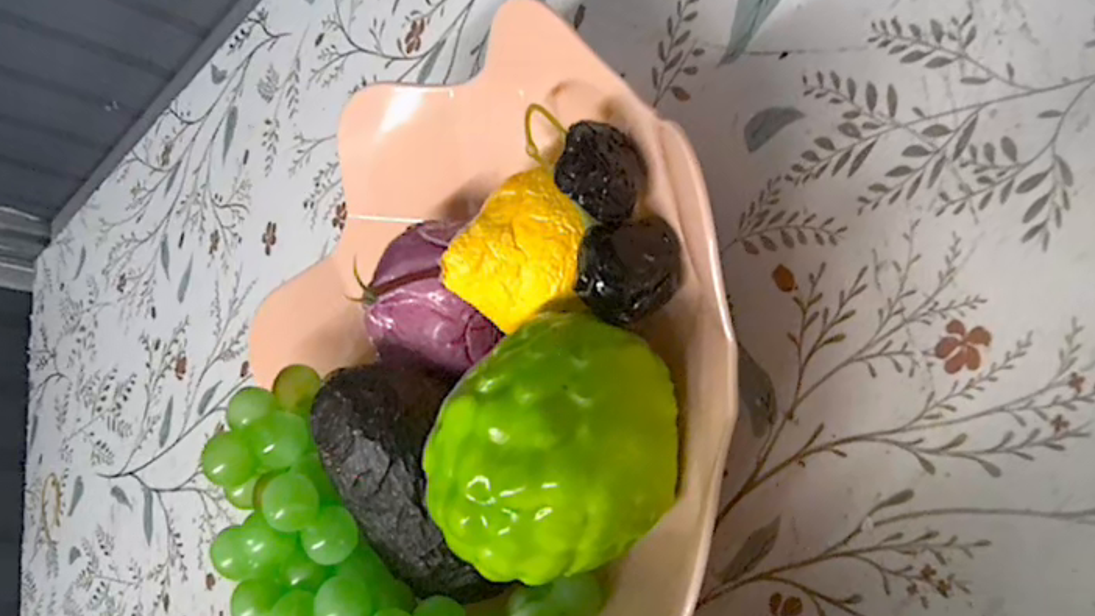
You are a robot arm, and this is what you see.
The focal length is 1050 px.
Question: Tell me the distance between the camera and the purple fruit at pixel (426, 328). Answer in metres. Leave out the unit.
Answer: 0.351

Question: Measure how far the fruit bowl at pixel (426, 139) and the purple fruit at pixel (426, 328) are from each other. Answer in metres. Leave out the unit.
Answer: 0.073

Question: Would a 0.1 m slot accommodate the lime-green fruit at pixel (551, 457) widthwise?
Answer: yes

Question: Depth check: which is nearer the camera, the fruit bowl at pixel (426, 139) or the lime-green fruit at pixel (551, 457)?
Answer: lime-green fruit

